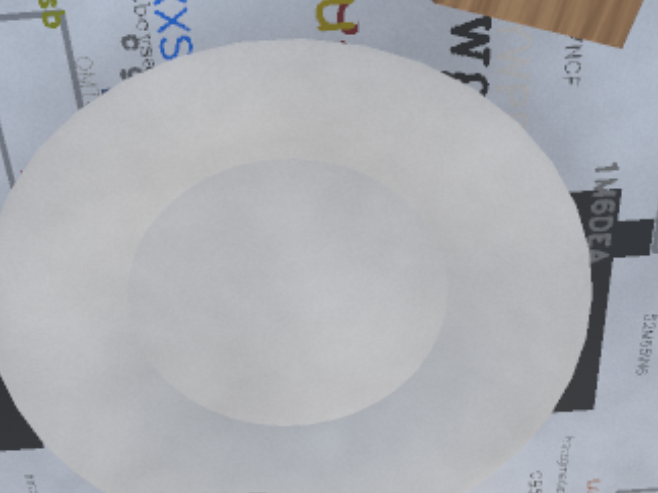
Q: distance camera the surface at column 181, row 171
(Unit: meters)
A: 0.194 m
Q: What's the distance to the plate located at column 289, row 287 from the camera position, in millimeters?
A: 218 mm
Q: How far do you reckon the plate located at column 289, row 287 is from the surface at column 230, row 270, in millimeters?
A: 18 mm
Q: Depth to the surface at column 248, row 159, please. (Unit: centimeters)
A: 19.6 cm
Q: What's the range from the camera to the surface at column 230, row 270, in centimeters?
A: 21.4 cm
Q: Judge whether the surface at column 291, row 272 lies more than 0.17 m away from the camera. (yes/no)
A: Yes
